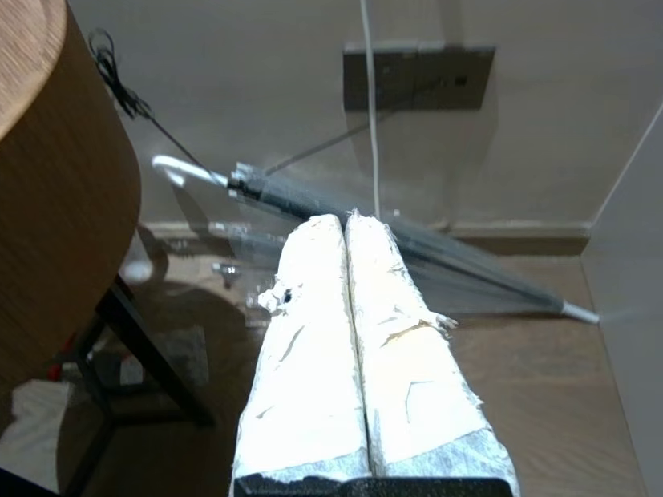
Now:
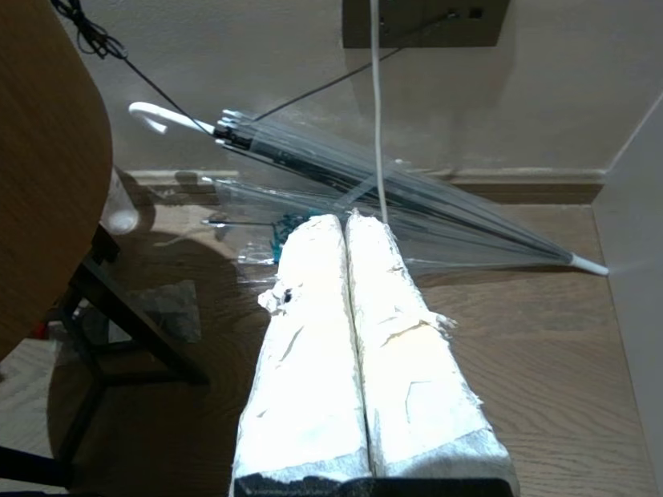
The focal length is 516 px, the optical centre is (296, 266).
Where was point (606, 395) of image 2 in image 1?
[603, 439]
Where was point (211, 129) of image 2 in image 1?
[225, 181]
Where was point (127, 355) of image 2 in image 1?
[138, 396]
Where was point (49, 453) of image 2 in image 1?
[56, 490]
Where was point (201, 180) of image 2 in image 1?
[214, 228]
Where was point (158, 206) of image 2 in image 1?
[171, 257]
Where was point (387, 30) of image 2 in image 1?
[383, 96]
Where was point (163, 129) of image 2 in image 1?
[181, 182]
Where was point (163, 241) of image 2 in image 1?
[174, 290]
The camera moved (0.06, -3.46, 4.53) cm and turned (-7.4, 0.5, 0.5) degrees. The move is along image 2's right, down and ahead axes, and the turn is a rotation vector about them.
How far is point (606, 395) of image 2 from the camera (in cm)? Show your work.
Match in image 1: (603, 439)
Lens distortion: small
Without the rotation = (603, 439) rotated by (7.4, -0.5, -0.5) degrees = (588, 364)
Disparity in y = 364 - 395 = -31 px
Pixels from centre = 364 - 266 = 98 px
Depth = (focal length * move down - pixels from centre * move ahead) / disparity = (516 * (-3.46) - 98 * 4.53) / (-31) = (-1785.36 - 443.94) / (-31) = -2229.3 / (-31) = 71.9 cm
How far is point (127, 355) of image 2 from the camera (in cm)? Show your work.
Match in image 1: (138, 396)
Lens distortion: small
Without the rotation = (138, 396) rotated by (7.4, -0.5, -0.5) degrees = (138, 329)
Disparity in y = 329 - 355 = -26 px
Pixels from centre = 329 - 266 = 63 px
Depth = (focal length * move down - pixels from centre * move ahead) / disparity = (516 * (-3.46) - 63 * 4.53) / (-26) = (-1785.36 - 285.39) / (-26) = -2070.75 / (-26) = 79.6 cm
